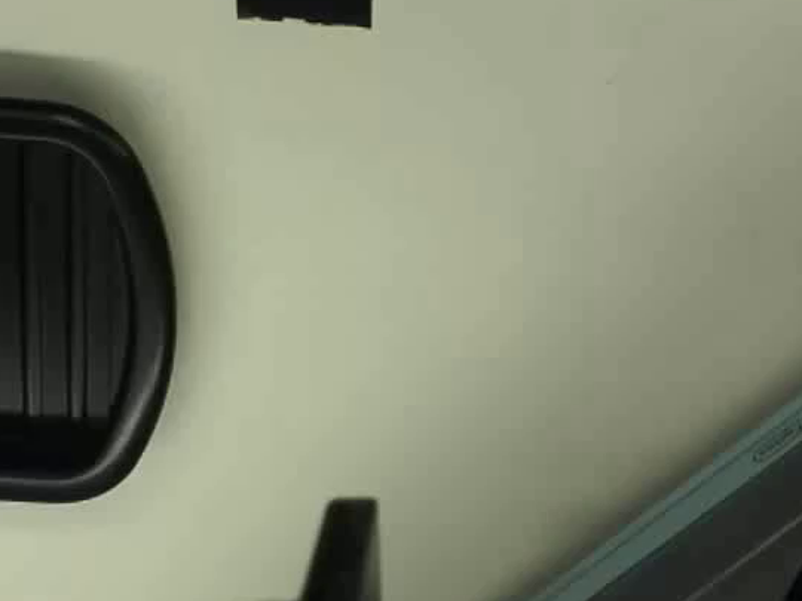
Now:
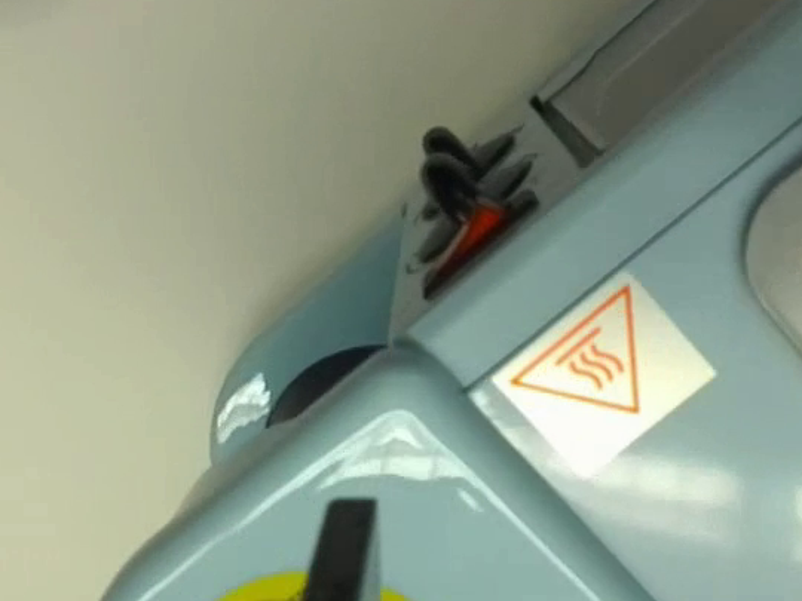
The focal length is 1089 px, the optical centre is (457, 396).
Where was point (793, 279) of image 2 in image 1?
out of view
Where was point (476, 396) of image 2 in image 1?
out of view
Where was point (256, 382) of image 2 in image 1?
out of view
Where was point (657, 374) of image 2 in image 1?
out of view
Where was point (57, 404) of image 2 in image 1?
out of view
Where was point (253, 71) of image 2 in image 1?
[290, 565]
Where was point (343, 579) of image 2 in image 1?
on the gripper
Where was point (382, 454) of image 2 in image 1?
out of view
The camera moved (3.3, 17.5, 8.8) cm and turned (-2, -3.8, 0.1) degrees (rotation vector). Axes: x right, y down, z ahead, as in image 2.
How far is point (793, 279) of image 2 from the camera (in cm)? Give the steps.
Same point in image 1: out of view, so can't triangulate
Depth ≈ 21.2 cm
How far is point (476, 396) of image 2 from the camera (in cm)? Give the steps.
Same point in image 1: out of view, so can't triangulate
Depth ≈ 22.3 cm
